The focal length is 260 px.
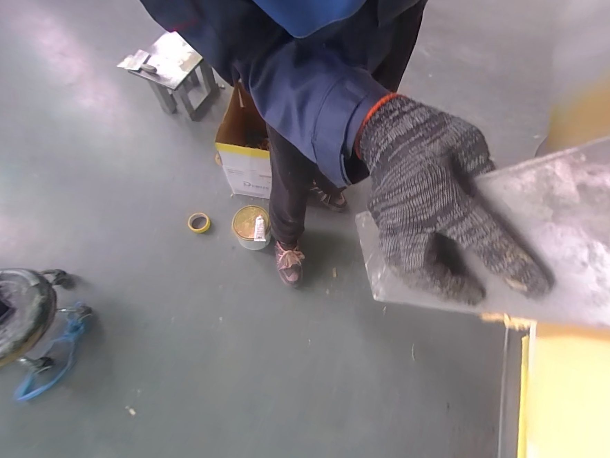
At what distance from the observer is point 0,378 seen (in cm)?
88.6

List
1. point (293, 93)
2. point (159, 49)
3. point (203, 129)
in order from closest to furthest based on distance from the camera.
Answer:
point (293, 93) → point (159, 49) → point (203, 129)

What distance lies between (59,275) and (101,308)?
22.4cm

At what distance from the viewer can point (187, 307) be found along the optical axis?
1.088 meters

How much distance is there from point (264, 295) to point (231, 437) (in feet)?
1.662

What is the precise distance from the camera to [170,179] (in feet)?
4.445

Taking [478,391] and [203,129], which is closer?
[478,391]

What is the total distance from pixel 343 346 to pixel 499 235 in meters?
1.011

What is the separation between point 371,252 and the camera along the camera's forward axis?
292 millimetres

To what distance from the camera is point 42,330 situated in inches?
35.67

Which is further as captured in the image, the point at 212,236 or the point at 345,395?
the point at 212,236

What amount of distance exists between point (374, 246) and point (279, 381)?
92.9 cm

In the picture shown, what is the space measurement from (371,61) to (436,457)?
125.3 centimetres

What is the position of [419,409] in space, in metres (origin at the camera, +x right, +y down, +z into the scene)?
(0.430, 0.680, 0.980)

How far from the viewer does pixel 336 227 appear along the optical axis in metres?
1.233

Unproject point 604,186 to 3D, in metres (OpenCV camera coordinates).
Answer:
(0.152, -0.021, 0.132)

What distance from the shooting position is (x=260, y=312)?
109.0 centimetres

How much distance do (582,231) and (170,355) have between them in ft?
4.013

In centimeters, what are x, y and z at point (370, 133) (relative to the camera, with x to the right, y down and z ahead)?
(5.4, -7.9, 21.7)

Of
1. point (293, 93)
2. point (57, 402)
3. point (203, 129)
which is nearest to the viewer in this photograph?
point (293, 93)

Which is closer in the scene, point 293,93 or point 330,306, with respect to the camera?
point 293,93

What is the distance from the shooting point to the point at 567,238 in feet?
0.483

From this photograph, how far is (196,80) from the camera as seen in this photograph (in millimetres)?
1507
